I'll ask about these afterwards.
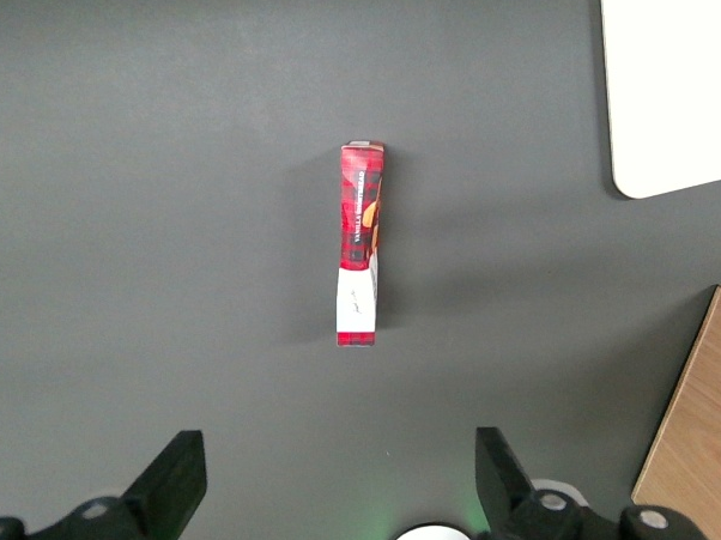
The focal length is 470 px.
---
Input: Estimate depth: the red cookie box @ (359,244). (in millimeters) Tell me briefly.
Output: Estimated at 494mm.
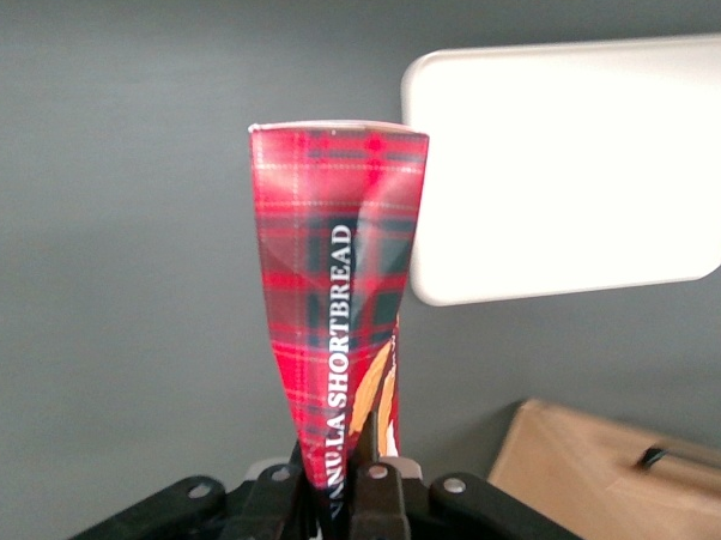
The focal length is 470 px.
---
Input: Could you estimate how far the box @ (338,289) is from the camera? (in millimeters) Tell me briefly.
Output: Looks like 97mm.
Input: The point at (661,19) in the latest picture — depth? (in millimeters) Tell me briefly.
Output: 483mm, roughly.
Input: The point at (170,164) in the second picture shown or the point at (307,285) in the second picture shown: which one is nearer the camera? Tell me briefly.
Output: Looks like the point at (307,285) in the second picture shown.
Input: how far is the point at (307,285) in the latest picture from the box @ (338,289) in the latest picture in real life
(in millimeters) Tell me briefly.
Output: It's about 7mm.
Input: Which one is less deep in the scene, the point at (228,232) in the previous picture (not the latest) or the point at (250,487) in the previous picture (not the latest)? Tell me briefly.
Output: The point at (228,232) in the previous picture (not the latest), I think.
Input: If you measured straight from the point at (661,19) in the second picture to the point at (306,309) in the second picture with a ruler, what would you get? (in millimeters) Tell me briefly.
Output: I'd say 571mm.
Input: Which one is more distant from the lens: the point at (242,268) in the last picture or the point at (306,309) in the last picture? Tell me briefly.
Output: Looks like the point at (242,268) in the last picture.
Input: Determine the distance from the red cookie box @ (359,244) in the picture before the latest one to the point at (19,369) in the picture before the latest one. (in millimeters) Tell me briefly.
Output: Estimated: 497mm.
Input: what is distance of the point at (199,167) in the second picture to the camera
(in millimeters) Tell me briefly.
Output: 479mm, roughly.
